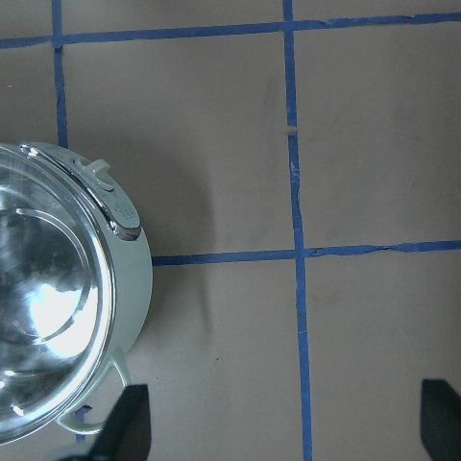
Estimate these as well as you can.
required lateral move for the lid at pixel (26,307): Left
estimated depth of the lid at pixel (26,307): 0.43 m
